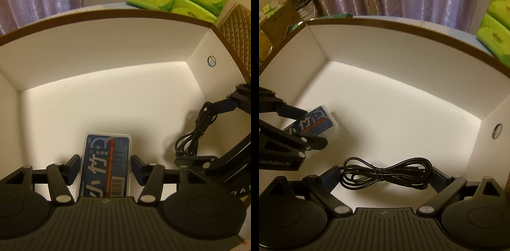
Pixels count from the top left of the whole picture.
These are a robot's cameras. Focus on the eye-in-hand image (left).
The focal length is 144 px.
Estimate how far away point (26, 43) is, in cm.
12.8
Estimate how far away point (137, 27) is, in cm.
15.1
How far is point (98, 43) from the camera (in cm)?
16.8
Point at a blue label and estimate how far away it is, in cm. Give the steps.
Pixel: (106, 154)
Edge pixels: (81, 165), (128, 167)
Span in pixels = √((128 - 81)² + (167 - 165)²) = 47 px
Actual span ≈ 4.8 cm
Distance from the camera = focal length · actual span / span in pixels = 144 · 4.8 / 47 = 14.7 cm
